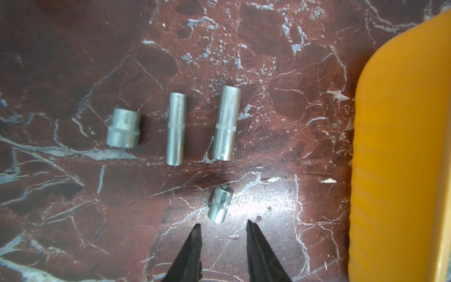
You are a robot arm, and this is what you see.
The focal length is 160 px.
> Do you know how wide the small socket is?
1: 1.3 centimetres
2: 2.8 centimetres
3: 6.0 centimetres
1
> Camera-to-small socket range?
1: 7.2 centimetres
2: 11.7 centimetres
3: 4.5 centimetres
2
